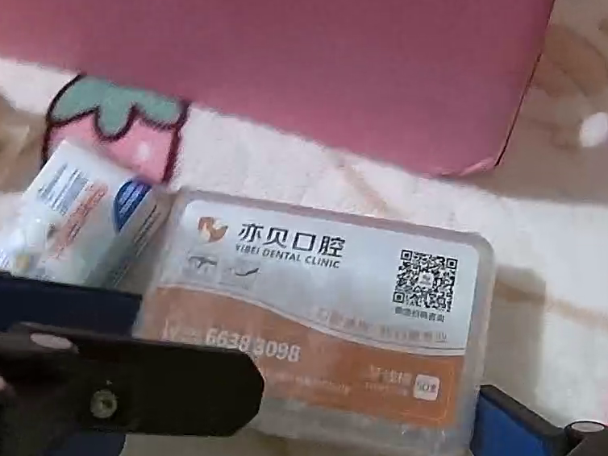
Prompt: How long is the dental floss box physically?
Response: 0.083 m.

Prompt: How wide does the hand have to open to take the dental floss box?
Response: 0.054 m.

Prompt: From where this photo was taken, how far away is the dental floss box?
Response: 0.132 m.

